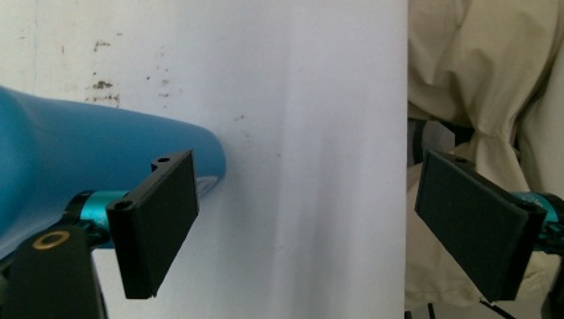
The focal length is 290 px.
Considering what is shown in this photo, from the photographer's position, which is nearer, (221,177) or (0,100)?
(0,100)

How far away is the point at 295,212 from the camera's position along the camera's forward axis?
0.706ft

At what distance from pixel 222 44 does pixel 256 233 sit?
0.15 m

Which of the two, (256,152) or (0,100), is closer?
(0,100)

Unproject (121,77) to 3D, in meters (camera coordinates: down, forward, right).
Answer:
(-0.066, 0.229, -0.128)

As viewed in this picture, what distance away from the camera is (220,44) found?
22.1 centimetres

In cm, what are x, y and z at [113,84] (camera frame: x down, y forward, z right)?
(-6.0, 23.0, -13.5)

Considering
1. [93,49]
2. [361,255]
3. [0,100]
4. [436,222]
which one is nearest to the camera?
[0,100]

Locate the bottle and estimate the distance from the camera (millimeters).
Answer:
(81, 152), 76 millimeters

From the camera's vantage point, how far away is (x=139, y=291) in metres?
0.07

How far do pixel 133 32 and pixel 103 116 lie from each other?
159mm

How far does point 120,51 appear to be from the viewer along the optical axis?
0.23 m

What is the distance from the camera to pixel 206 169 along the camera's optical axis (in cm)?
18.7

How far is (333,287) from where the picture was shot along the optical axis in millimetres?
212

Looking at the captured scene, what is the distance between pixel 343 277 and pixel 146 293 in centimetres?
16.8

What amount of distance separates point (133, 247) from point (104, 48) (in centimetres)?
22.4

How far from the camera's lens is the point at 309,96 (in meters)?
0.21

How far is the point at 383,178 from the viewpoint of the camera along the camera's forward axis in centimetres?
20.9
